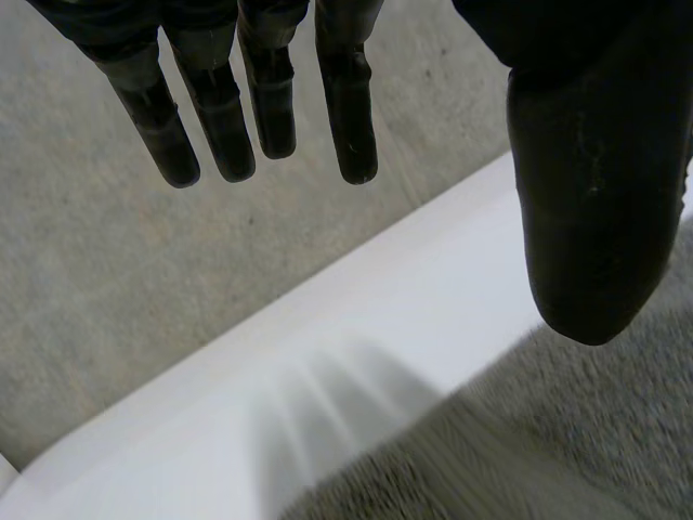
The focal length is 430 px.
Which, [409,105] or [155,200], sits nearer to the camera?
[155,200]

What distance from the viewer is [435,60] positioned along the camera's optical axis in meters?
0.575

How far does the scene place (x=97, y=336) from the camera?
0.477 metres

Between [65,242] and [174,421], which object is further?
[65,242]

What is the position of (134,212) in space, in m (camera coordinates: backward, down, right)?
(-0.477, -0.057, -0.240)

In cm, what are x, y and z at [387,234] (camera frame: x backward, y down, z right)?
(-55.3, -3.8, 5.1)

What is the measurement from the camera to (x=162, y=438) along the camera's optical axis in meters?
0.352

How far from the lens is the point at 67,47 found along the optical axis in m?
0.442

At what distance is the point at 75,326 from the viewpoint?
469mm

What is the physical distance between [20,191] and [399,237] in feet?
1.357

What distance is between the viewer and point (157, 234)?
48.7 cm

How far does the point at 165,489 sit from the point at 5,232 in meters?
0.337

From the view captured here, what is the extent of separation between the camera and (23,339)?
45.5 cm

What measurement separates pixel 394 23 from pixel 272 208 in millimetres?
292

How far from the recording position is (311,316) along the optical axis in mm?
427

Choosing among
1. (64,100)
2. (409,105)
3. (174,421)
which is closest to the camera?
(174,421)

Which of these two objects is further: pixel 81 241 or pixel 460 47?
pixel 460 47

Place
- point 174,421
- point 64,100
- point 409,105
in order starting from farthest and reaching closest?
1. point 409,105
2. point 64,100
3. point 174,421

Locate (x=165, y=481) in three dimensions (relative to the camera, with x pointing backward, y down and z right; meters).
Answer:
(-0.294, 0.152, -0.127)

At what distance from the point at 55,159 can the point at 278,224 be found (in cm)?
24.7

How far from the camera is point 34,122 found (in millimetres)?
439

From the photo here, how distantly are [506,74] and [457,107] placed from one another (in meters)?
0.098

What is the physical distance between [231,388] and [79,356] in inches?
8.77
